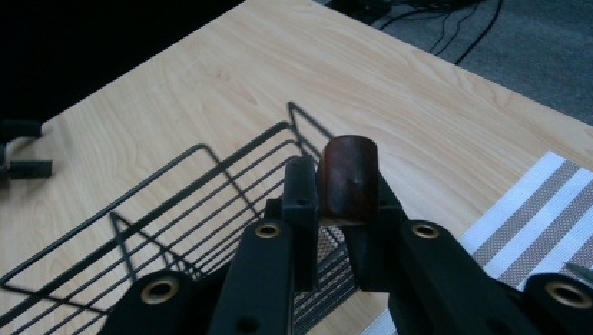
Q: I wonder if pixel (305, 199) is further away from the camera than pixel (136, 143). Answer yes or no.
A: no
Q: Depth to pixel (492, 162), please. Roughly is fine.
A: 281 mm
Q: Can you tell how far pixel (464, 125) is from the camera? Roughly is fine.
A: 310 mm
Q: What is the distance between pixel (446, 249) and pixel (492, 162), measured point to point? Roughly is fine.
A: 263 mm
